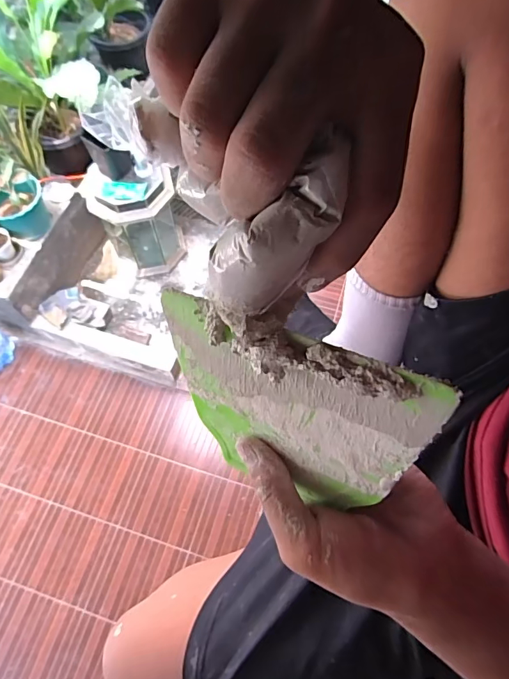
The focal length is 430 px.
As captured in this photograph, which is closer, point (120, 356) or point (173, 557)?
point (173, 557)

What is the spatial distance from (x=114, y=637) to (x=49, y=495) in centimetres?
206.7

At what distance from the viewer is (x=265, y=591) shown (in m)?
0.421

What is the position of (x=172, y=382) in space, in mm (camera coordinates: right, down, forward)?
(-472, 250, 2509)

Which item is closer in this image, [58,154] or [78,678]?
[78,678]

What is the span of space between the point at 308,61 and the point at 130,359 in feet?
8.069

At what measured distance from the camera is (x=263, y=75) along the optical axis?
0.404ft

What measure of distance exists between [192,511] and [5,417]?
3.928ft

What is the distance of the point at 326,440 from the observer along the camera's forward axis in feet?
0.627

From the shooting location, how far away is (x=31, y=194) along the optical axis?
2253 millimetres

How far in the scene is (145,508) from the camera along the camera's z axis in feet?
7.317

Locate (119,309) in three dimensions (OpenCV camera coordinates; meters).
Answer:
(-0.839, -0.190, 2.702)

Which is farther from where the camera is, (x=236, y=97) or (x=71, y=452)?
(x=71, y=452)

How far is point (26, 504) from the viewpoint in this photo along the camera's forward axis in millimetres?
2244

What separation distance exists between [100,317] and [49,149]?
3.228 feet

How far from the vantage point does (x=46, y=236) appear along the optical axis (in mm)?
2395

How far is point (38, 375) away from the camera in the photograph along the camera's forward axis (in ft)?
8.396

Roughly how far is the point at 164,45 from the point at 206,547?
2.311 m

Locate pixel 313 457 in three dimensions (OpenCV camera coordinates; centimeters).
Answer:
(2.8, 5.5, 20.2)

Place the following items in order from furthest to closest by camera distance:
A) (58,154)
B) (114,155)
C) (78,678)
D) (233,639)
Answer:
(58,154) > (114,155) > (78,678) > (233,639)

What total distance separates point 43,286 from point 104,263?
1.309 feet

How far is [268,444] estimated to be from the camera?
21.4cm

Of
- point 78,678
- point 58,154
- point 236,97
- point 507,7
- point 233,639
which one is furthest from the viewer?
point 58,154
